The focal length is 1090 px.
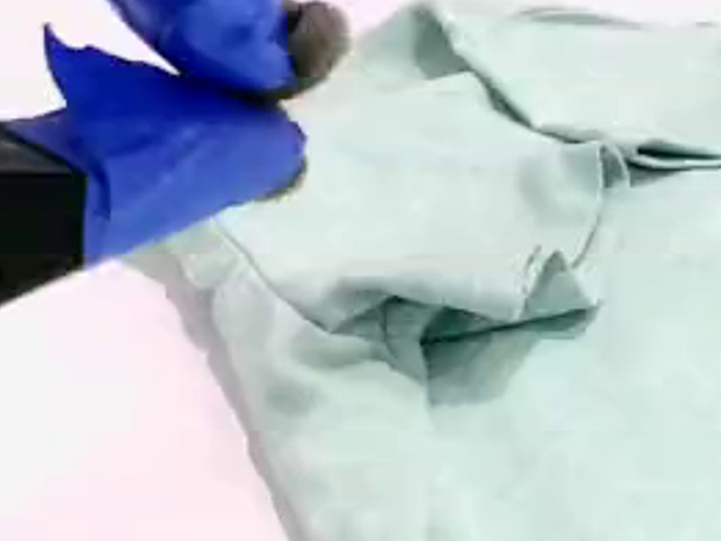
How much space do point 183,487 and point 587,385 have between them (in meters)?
0.053

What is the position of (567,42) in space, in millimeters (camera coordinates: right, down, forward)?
(49, -54, 252)

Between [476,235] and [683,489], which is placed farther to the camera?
[476,235]

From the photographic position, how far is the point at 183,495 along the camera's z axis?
137 mm

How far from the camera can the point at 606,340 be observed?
15.0 cm

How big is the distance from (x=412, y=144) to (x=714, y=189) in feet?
0.200

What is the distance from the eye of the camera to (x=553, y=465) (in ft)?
0.427

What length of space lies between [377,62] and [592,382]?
147 mm

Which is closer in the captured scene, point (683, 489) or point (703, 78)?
point (683, 489)

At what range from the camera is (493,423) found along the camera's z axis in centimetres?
13.9

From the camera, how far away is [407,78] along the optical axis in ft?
0.860

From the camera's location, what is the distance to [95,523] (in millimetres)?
135

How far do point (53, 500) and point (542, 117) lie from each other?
12.5cm

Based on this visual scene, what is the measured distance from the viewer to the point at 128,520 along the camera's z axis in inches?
5.29

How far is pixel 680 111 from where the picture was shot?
0.211 m

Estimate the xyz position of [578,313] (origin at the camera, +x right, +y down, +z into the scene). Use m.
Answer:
(0.031, 0.006, 0.157)

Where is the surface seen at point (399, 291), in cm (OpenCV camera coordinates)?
(0.6, 0.3, 15.7)

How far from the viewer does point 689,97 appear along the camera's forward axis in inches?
8.53
